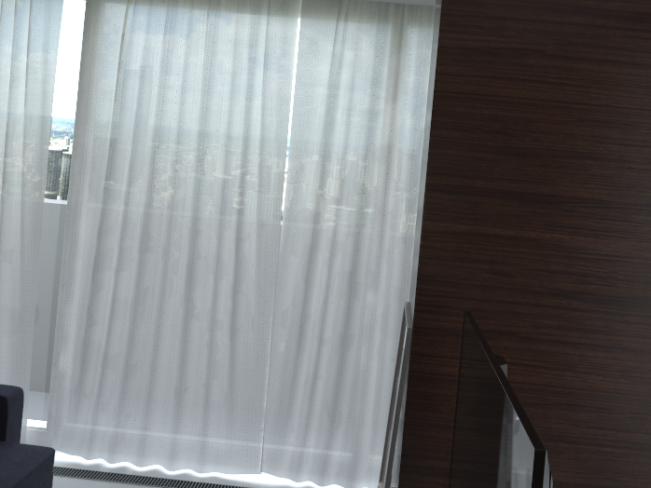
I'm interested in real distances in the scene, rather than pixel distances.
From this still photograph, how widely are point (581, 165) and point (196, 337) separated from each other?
2519 millimetres

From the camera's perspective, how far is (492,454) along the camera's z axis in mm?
1762

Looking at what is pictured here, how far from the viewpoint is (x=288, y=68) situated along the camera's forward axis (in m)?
4.27

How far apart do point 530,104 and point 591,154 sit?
248 millimetres

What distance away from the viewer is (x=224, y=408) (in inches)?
176

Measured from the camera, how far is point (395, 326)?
14.2ft

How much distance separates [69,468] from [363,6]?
284 centimetres

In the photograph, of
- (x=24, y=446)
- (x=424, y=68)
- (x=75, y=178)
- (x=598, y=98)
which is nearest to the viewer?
(x=598, y=98)

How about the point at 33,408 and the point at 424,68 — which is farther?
the point at 33,408

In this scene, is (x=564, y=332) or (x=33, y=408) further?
(x=33, y=408)

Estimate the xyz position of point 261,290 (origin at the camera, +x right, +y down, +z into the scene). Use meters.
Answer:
(-0.33, 0.24, 4.39)

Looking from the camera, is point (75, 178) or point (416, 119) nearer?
point (416, 119)

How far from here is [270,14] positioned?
4218 mm

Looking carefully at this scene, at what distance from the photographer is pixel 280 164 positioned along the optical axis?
170 inches

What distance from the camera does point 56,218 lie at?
4.61 metres

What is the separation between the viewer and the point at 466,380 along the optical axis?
2.34 meters

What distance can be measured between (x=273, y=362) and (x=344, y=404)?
43cm

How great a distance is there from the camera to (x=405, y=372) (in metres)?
2.66

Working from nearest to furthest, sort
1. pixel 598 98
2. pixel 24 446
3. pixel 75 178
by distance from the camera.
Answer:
1. pixel 598 98
2. pixel 24 446
3. pixel 75 178

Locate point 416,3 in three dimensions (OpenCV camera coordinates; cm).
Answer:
(46, -123, 410)

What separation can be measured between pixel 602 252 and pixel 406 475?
941 mm

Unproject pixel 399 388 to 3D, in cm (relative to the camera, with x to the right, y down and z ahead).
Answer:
(24, 46, 267)

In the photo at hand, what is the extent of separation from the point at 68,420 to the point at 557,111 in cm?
319
